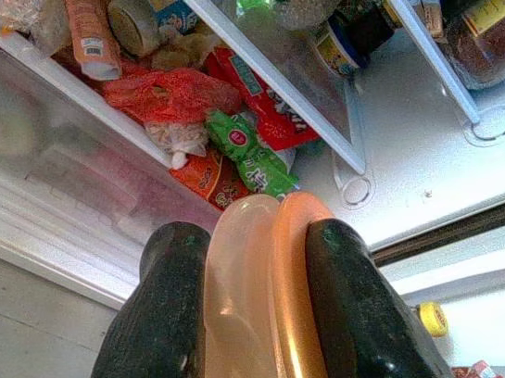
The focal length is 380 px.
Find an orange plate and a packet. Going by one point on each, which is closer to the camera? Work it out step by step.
Orange plate: pixel (301, 208), depth ≈ 10.3 cm
Packet: pixel (283, 129), depth ≈ 52.3 cm
Depths: 10.3 < 52.3
Closer: orange plate
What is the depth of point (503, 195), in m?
0.38
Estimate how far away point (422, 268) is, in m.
0.40
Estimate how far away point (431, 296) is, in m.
0.37
